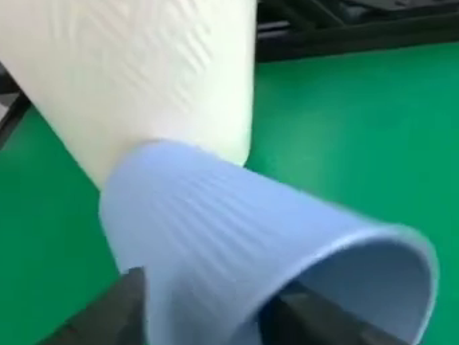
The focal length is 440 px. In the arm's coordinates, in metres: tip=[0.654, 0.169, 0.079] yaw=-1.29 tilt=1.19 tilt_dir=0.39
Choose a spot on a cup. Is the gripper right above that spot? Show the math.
Cup: pixel (252, 259)
Going straight down, the gripper lands at: (212, 293)
Error right in the picture ≈ 0.012 m
Error up in the picture ≈ -0.003 m
Picture right, in the arm's axes = (cos(yaw), sin(yaw)) = (cos(-1.29), sin(-1.29)) = (0.277, -0.961)
Picture up, in the arm's axes = (-sin(yaw), cos(yaw)) = (0.961, 0.277)
Move = error right * picture right + error up * picture up = 0.012 * (0.277, -0.961) + (-0.003) * (0.961, 0.277) = (0.000, -0.012) m
Goal = tip + move = (0.654, 0.169) + (0.000, -0.012) = (0.654, 0.157) m
Length of the move = sqrt(0.000^2 + (-0.012)^2) = 0.012 m
Lined up (within 0.02 m)? 0.012 < 0.02, so yes
